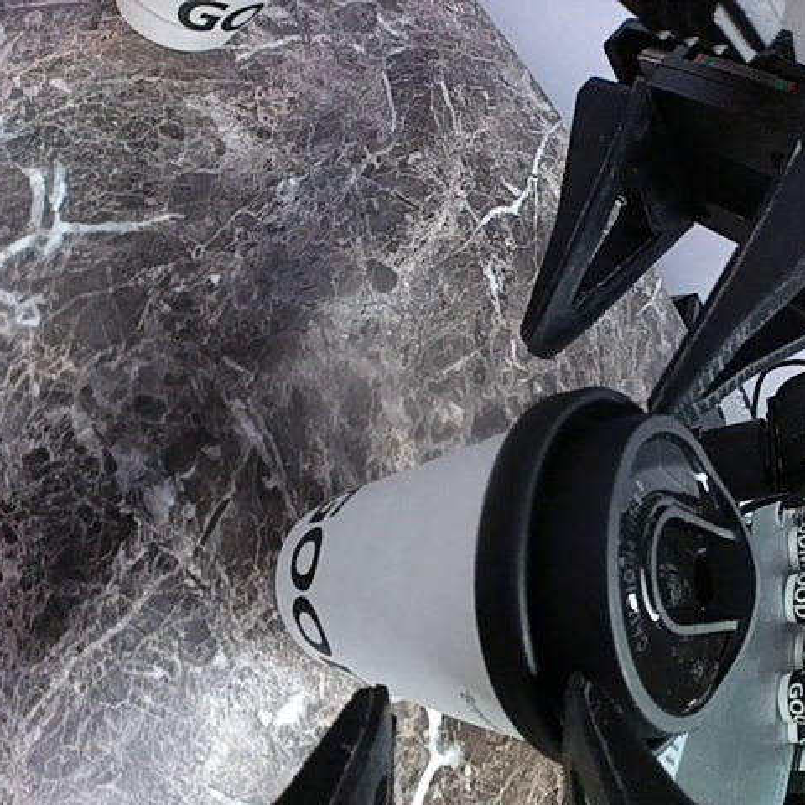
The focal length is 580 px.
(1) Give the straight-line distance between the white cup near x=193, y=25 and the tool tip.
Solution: 9.4 inches
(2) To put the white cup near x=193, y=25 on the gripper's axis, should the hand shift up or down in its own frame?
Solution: up
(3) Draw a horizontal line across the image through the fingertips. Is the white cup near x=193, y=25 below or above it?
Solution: above
